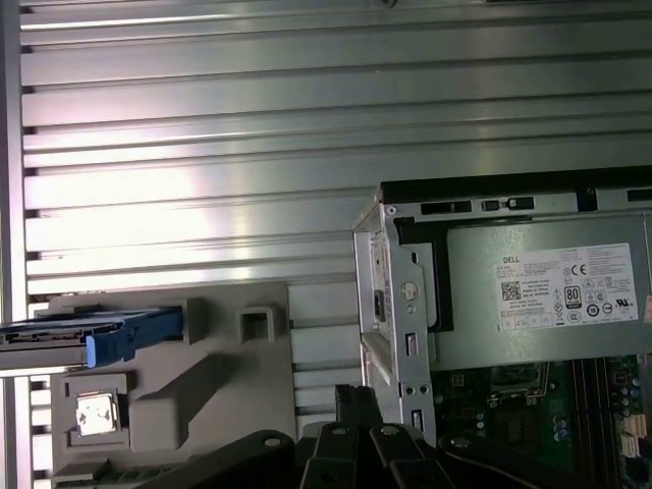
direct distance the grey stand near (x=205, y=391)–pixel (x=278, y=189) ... 0.19 m
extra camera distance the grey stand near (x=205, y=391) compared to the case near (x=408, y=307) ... 0.10 m
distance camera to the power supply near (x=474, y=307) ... 0.22 m
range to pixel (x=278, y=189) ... 0.38 m
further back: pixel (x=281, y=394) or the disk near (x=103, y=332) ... pixel (x=281, y=394)
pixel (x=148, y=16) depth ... 0.39 m
